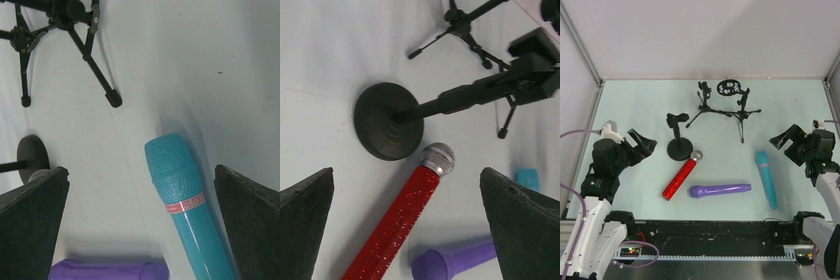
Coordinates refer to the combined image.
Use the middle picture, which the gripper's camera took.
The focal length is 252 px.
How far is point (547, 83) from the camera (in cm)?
17.2
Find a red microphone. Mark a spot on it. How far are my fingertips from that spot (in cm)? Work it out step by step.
Where the fingertips would meet: at (406, 172), depth ≈ 14.9 cm
Red microphone: at (402, 218), depth ≈ 31.0 cm
Forward = object depth − fingertip depth = 31.0 − 14.9 = 16.1 cm
Right of the fingertips ≈ -0.7 cm
Down from the fingertips ≈ 7.8 cm
Distance = √(forward² + right² + down²) = √(16.1² + (-0.7)² + 7.8²) = 17.9 cm
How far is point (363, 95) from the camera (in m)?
0.327
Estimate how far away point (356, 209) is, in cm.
31.1
